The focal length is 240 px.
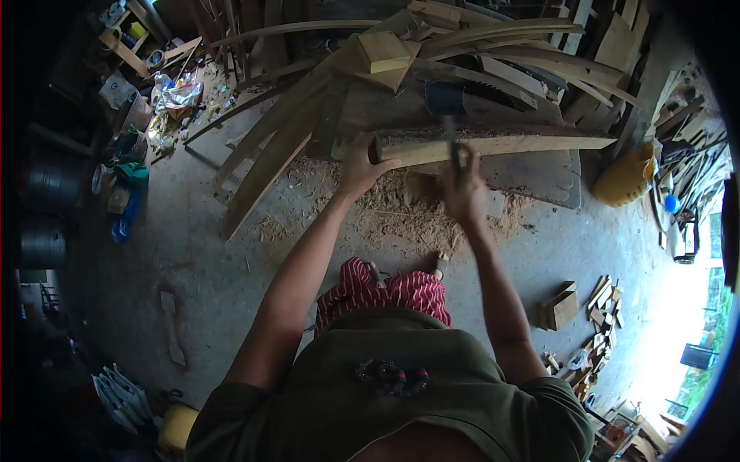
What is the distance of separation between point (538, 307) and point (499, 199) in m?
0.80

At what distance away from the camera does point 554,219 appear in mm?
1356

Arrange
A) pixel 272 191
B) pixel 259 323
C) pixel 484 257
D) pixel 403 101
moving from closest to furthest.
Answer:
pixel 259 323 < pixel 484 257 < pixel 403 101 < pixel 272 191

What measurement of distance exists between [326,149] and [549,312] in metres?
1.60

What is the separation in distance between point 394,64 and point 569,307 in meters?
1.65

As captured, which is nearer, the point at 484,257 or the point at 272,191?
the point at 484,257

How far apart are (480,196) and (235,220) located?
4.044ft

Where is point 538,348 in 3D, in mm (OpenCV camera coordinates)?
(1207, 866, 1312)

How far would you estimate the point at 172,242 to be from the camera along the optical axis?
126.3 centimetres

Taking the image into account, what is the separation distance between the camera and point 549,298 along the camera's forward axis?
129.6 centimetres

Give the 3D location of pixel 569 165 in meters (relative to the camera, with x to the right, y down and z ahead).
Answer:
(0.573, -0.202, 0.510)

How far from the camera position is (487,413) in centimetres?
13.8

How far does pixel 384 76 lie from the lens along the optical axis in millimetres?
484

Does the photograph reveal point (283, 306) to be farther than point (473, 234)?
No

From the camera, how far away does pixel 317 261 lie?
34.9cm

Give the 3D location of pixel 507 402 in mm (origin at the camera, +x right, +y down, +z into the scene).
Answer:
(118, 153, 148)

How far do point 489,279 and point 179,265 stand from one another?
6.096ft

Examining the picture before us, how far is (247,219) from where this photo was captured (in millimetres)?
1289

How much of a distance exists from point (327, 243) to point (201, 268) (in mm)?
1471

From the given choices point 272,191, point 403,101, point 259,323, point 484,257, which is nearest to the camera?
point 259,323

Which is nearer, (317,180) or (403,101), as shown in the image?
(403,101)

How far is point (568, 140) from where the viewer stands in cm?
42.2

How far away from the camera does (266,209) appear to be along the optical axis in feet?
4.33
